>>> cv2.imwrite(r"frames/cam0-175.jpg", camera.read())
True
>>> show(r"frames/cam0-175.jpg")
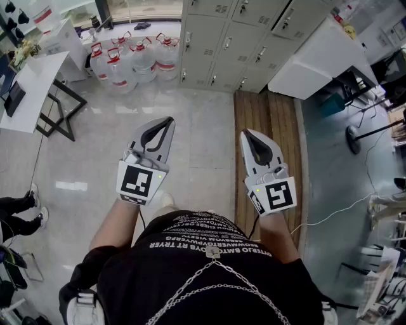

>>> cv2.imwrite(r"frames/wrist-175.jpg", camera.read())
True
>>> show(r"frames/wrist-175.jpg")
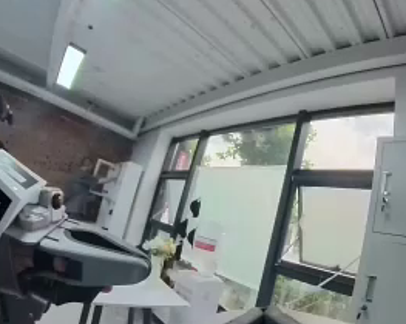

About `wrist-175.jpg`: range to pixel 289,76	2.02 metres
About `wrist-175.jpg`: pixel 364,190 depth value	1.53 metres
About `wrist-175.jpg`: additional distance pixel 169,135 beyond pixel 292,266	2.63 metres
